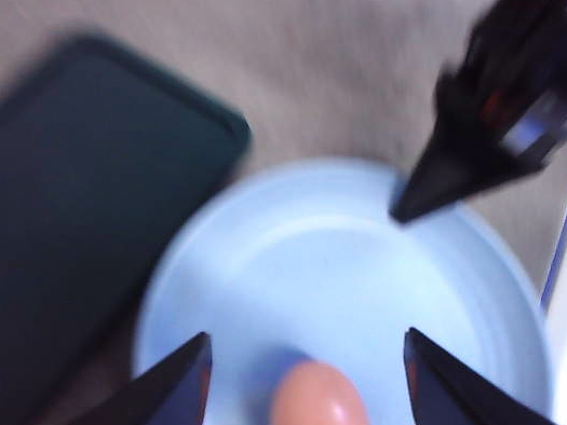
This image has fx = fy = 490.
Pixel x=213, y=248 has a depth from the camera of 31 centimeters.
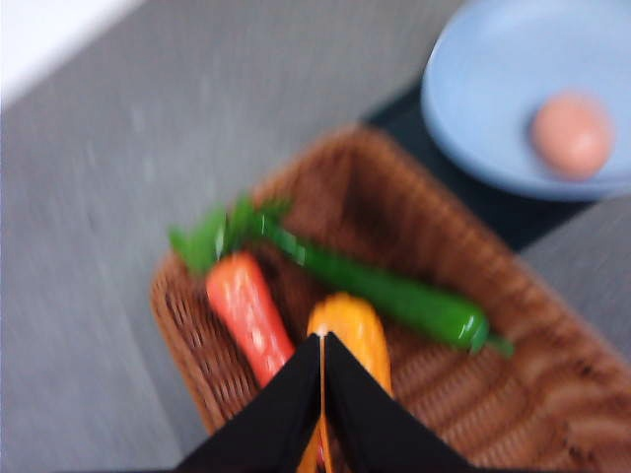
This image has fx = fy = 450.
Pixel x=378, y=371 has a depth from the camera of 26 centimeters.
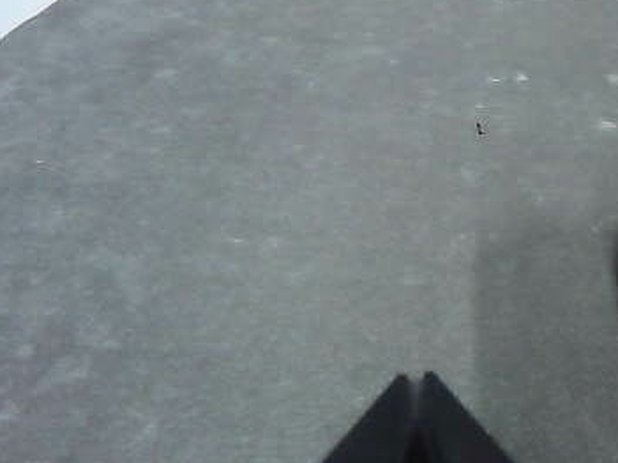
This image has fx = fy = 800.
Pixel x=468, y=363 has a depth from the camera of 31 centimeters.
